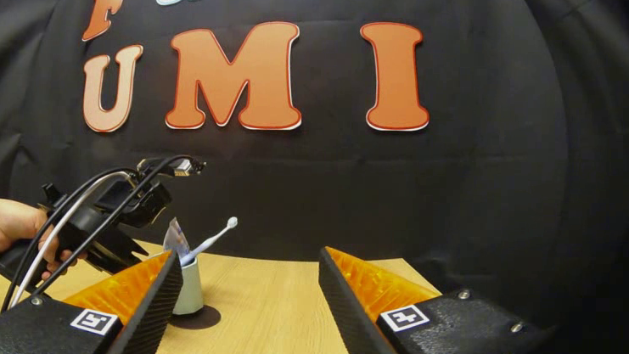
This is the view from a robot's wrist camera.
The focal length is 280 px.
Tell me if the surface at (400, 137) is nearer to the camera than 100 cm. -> yes
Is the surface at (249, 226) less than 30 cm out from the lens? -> no
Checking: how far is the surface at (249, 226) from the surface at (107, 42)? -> 84.9 cm
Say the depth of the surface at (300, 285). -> 55.7 cm
